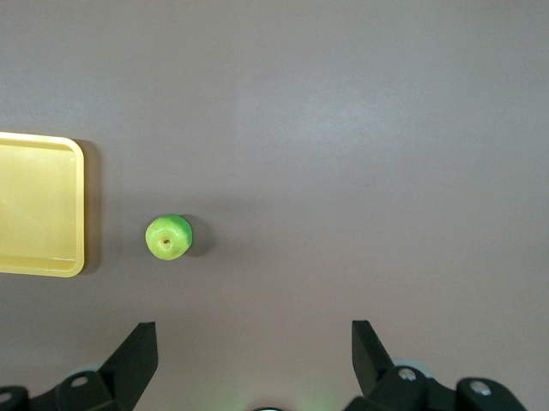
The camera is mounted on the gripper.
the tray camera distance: 62.1 cm
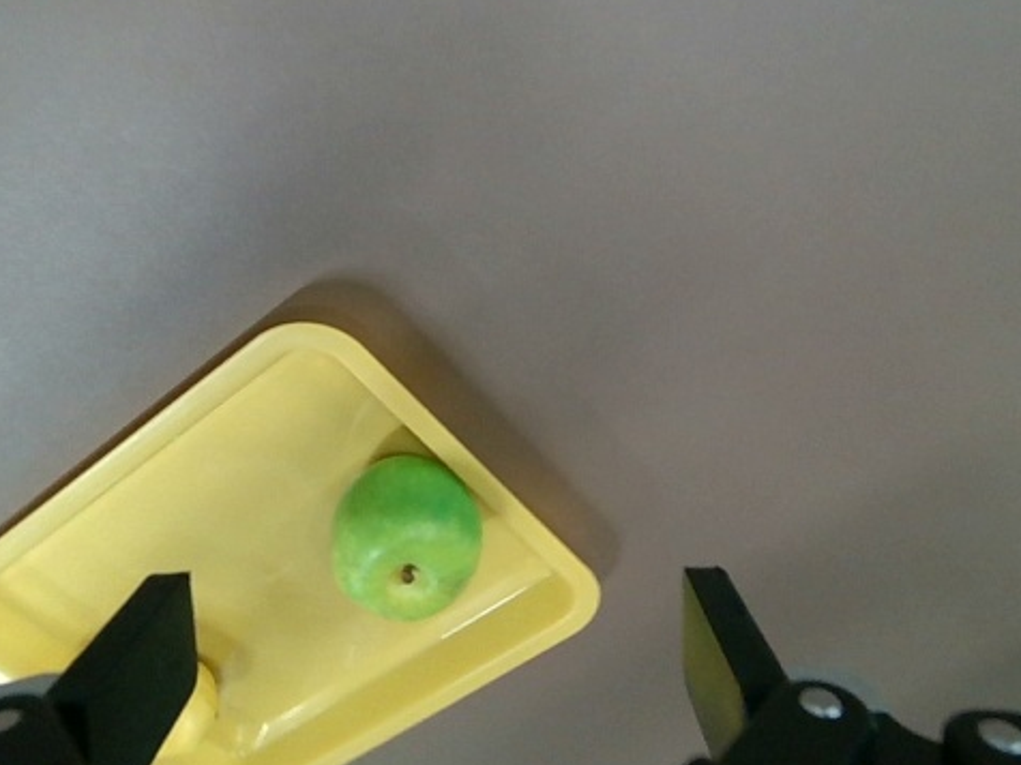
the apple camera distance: 41.2 cm
